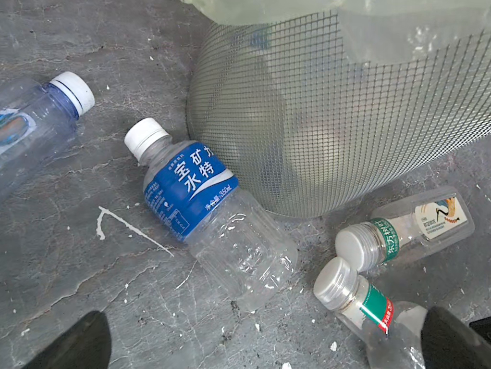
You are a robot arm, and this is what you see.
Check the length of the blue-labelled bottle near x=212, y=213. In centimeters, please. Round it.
16cm

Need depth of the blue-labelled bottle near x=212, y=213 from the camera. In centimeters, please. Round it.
24cm

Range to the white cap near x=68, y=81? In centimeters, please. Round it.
25cm

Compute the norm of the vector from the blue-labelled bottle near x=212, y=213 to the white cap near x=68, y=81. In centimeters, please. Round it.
15cm

